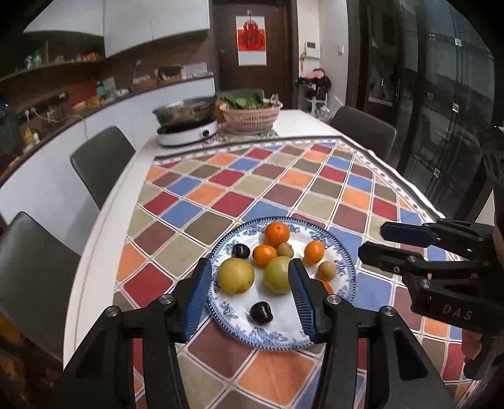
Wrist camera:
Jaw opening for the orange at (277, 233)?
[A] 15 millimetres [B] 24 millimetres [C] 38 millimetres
C
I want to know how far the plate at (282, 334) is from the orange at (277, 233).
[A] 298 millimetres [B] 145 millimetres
B
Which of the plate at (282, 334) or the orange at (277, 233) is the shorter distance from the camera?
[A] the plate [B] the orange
A
